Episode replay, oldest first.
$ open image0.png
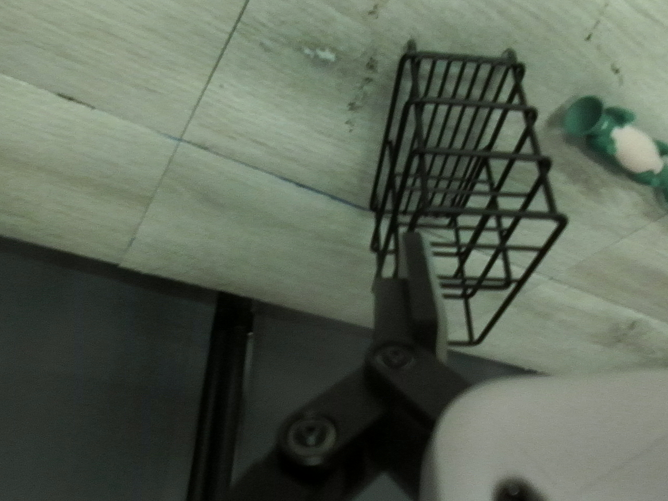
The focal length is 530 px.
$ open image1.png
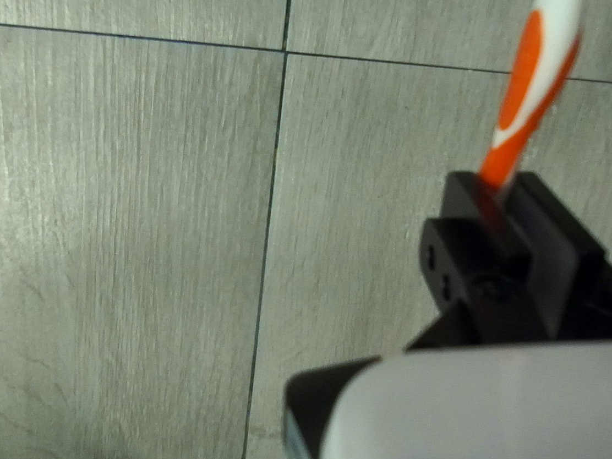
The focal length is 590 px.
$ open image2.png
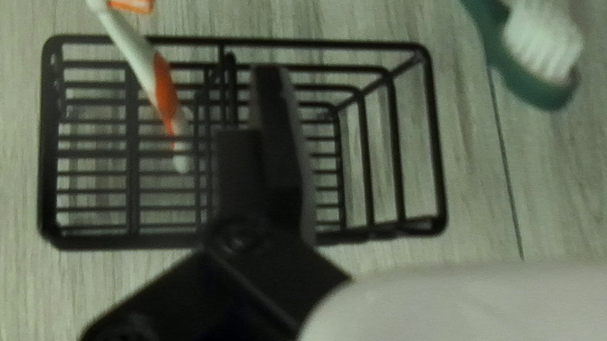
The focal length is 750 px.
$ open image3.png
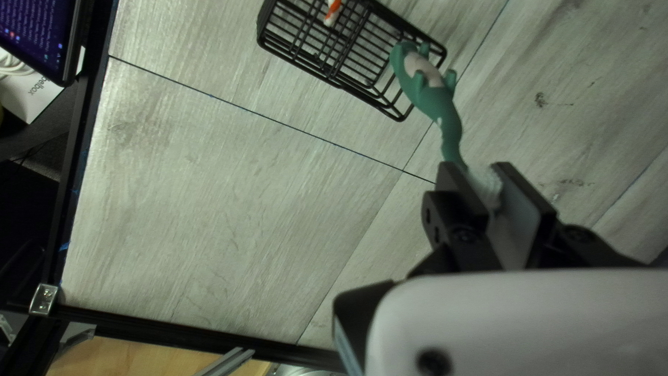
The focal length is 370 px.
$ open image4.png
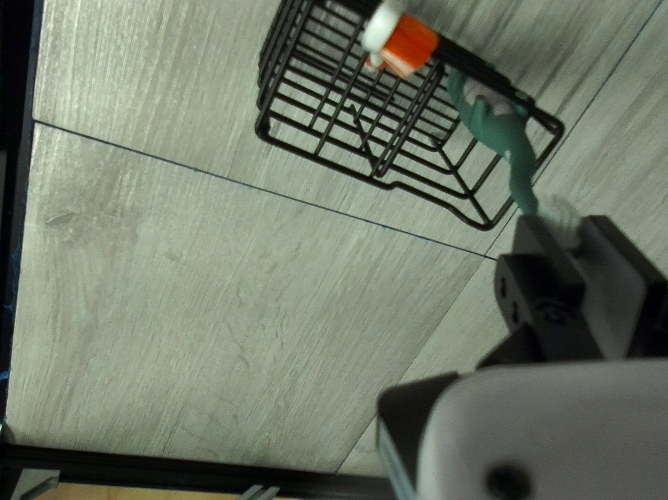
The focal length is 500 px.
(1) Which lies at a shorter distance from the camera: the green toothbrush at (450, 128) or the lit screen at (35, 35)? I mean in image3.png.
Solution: Looks like the green toothbrush.
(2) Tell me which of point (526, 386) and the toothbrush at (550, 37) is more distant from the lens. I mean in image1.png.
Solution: Looks like the toothbrush at (550, 37).
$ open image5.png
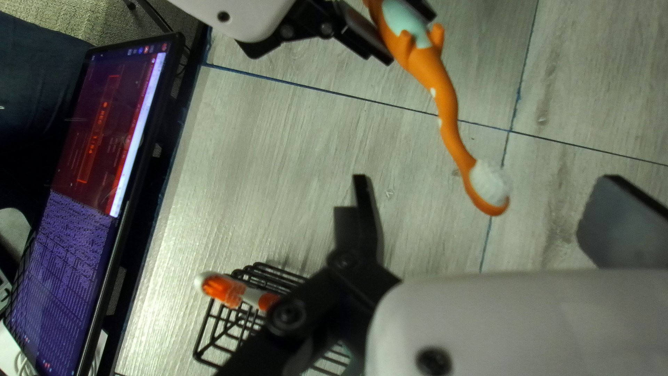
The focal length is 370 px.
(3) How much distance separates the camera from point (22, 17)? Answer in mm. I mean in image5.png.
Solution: 1251 millimetres, roughly.
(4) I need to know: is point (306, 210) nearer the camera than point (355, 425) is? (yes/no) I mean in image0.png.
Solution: No.
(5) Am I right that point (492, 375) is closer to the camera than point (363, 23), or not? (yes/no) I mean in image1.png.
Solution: Yes.
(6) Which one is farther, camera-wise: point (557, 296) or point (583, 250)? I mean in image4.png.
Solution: Point (583, 250) sits farther back.
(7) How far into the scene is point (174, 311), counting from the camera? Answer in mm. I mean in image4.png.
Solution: It's about 379 millimetres away.
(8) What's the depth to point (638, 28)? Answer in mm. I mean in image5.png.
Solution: About 353 millimetres.
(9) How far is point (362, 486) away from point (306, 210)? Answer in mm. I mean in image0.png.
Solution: Best guess: 269 millimetres.
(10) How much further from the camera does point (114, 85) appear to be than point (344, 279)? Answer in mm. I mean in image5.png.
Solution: Point (114, 85) is 310 millimetres farther back.
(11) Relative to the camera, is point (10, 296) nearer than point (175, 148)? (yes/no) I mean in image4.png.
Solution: No.
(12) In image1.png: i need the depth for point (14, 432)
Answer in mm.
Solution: It's about 402 millimetres away.
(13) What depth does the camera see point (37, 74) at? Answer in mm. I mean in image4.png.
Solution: 273 millimetres from the camera.
